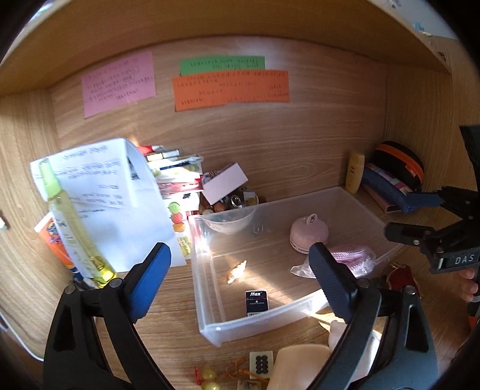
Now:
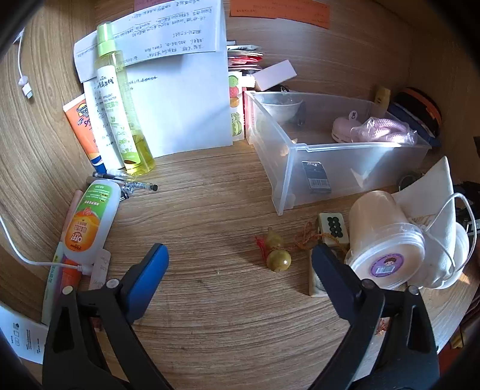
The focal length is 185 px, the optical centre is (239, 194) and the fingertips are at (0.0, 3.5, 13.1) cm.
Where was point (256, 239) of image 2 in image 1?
[195, 369]
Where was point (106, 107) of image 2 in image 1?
[68, 242]
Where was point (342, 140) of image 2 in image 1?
[299, 249]
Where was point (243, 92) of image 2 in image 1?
[187, 217]
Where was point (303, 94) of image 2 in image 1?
[252, 207]
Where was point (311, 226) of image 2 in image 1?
[243, 359]
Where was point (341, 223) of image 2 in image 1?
[269, 361]
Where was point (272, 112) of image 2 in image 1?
[222, 229]
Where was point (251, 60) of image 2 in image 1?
[191, 182]
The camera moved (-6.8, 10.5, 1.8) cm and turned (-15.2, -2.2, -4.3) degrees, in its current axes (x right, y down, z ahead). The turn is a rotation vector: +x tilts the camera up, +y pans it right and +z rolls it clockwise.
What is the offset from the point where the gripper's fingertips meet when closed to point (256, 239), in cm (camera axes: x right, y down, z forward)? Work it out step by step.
Same point in image 1: (195, 369)
Lens distortion: too large to triangulate
Estimated depth ≈ 15.7 cm
Right of the camera = (x − centre x) × depth / focal length = (256 − 239) × 15.7 / 185 = 1.4 cm
Down from the camera = (y − centre y) × depth / focal length = (239 − 194) × 15.7 / 185 = 3.8 cm
Offset = (right, down, depth) − fingertips = (1.4, 3.8, 15.7) − (0.0, 3.5, 13.1) = (1.4, 0.3, 2.6) cm
Between the fingers? no
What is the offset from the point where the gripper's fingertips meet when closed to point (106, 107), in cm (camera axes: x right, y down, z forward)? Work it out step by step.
Same point in image 1: (68, 242)
Lens distortion: too large to triangulate
Estimated depth ≈ 15.8 cm
Right of the camera ≈ -15.7 cm
Down from the camera ≈ -10.3 cm
Offset = (right, down, depth) − fingertips = (-15.7, -10.3, 15.8) − (0.0, 3.5, 13.1) = (-15.7, -13.8, 2.7) cm
Between the fingers? no
